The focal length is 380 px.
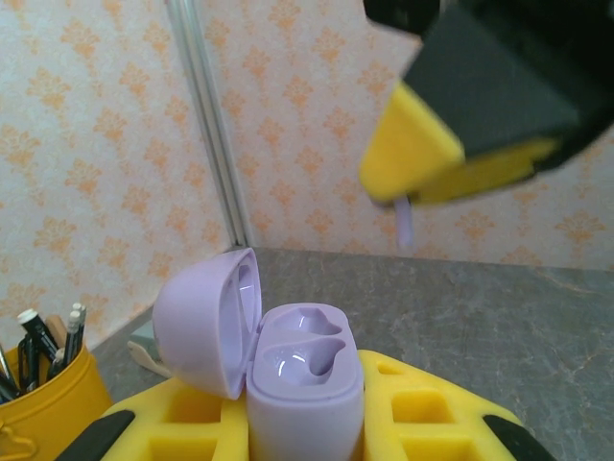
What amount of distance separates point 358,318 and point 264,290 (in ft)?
0.573

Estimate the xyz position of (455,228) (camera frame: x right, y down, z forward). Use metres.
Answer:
(0.254, -0.006, 0.627)

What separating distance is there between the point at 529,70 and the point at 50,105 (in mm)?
587

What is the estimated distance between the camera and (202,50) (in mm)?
701

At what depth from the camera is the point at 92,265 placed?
1.868 feet

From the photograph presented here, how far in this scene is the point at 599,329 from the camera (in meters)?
0.401

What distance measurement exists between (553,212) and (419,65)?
21.05 inches

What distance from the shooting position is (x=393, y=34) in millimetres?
552

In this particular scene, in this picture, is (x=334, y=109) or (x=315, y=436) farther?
(x=334, y=109)

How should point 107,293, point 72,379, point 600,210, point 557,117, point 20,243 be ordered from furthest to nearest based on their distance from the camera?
point 107,293 > point 600,210 > point 20,243 > point 72,379 > point 557,117

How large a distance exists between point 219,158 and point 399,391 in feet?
2.451

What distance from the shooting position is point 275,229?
31.81 inches

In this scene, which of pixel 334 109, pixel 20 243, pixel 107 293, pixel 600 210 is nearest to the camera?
pixel 20 243

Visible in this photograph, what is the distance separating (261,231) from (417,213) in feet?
1.125

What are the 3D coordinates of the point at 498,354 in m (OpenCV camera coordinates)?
(0.206, 0.130, 0.394)

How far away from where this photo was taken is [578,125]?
0.111m

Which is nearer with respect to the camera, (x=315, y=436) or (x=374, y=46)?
(x=315, y=436)

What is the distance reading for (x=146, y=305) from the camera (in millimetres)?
653

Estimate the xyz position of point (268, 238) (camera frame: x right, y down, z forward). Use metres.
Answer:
(-0.075, 0.016, 0.829)

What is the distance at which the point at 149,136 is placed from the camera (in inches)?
25.59

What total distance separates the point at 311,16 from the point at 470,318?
50.5cm

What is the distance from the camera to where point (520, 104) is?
0.376 ft

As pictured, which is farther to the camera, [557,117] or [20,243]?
[20,243]
